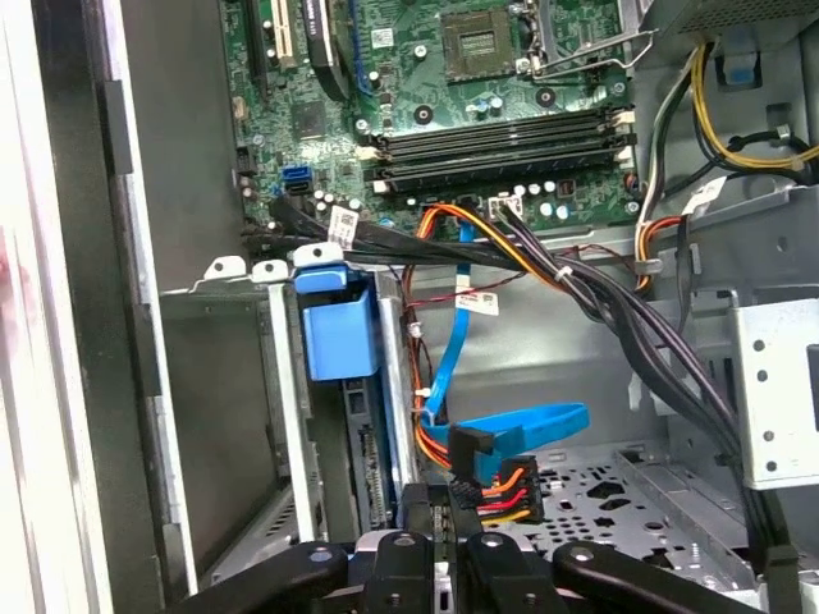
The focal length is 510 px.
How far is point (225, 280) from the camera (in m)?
0.184
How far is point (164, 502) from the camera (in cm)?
17.2
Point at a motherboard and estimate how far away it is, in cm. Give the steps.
Location: (381, 109)
Opposite edges: (233, 116), (632, 116)
Size in pixels = 632 - 233 = 399 px
Physical size ≈ 23.9 cm
Depth = focal length × physical size / size in pixels = 510 × 23.9 / 399 = 30.5 cm
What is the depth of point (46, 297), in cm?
35.2
